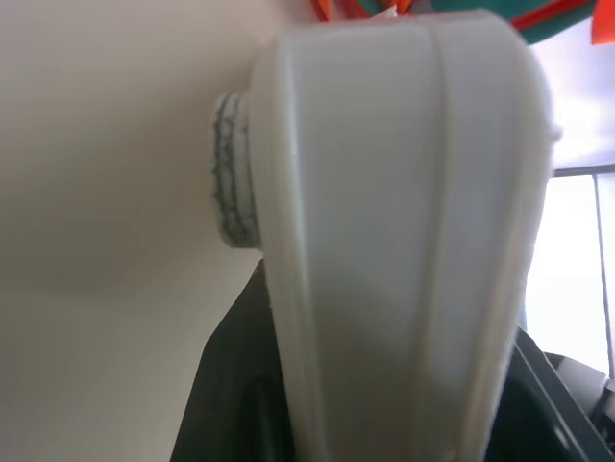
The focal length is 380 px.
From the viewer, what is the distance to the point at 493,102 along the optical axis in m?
0.05

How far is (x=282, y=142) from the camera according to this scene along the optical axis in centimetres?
5.4

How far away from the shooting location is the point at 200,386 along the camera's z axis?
60mm

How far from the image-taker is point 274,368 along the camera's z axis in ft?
0.20

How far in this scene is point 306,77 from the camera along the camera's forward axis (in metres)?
0.05

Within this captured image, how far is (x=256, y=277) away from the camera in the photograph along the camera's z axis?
0.254 ft

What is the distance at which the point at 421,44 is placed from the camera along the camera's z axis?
0.05 m

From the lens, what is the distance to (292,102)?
0.174 ft
